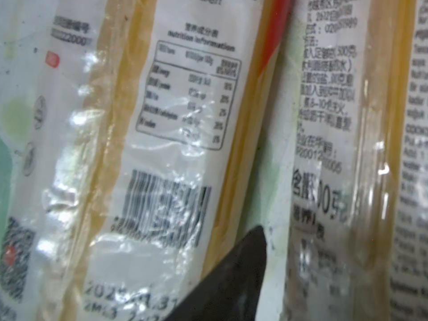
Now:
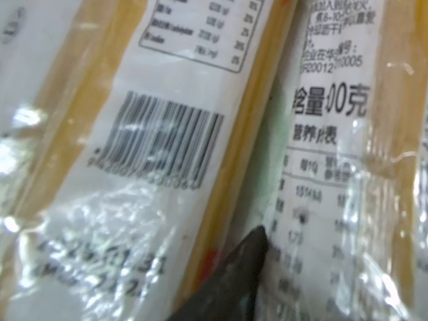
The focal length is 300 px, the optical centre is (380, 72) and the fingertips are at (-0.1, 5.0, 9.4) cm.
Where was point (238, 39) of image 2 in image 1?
[216, 120]
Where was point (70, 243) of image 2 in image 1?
[107, 290]
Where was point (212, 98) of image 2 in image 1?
[199, 174]
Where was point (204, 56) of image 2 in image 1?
[189, 138]
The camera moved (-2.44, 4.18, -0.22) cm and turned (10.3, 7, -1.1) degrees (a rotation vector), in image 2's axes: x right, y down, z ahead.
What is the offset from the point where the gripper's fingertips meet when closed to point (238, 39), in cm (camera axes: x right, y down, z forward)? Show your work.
Same point in image 1: (216, 120)
Lens distortion: small
Without the rotation = (216, 120) rotated by (-10.3, -7, 1.1) degrees = (153, 180)
Disparity in y = 180 - 39 = 141 px
Pixels from centre = 180 - 72 = 108 px
Depth = (focal length * move down - pixels from centre * move ahead) / disparity = (300 * 4.18 - 108 * (-0.22)) / 141 = (1254 - (-23.76)) / 141 = 1277.76 / 141 = 9.1 cm
Right of the camera = (x - centre x) * depth / focal length = (238 - 380) * 9.1 / 300 = -4.3 cm
Down from the camera = (y - centre y) * depth / focal length = (39 - 72) * 9.1 / 300 = -1.0 cm
Offset = (right, down, depth) - fingertips = (-4.3, -1.0, 9.1) - (-0.1, 5.0, 9.4) = (-4.2, -6.0, -0.3) cm
Between the fingers? no
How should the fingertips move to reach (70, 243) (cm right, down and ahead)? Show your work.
Same point in image 1: (107, 290)
Lens distortion: small
Without the rotation = (107, 290) rotated by (-10.3, -7, 1.1) degrees = (-40, 424)
Disparity in y = 424 - 243 = 181 px
Pixels from centre = 424 - 72 = 352 px
Depth = (focal length * move down - pixels from centre * move ahead) / disparity = (300 * 4.18 - 352 * (-0.22)) / 181 = (1254 - (-77.44)) / 181 = 1331.44 / 181 = 7.4 cm
Right of the camera ~ -7.7 cm
Down from the camera ~ 3.9 cm
Offset = (right, down, depth) - fingertips = (-7.7, 3.9, 7.4) - (-0.1, 5.0, 9.4) = (-7.6, -1.1, -2.0) cm
Between the fingers? no
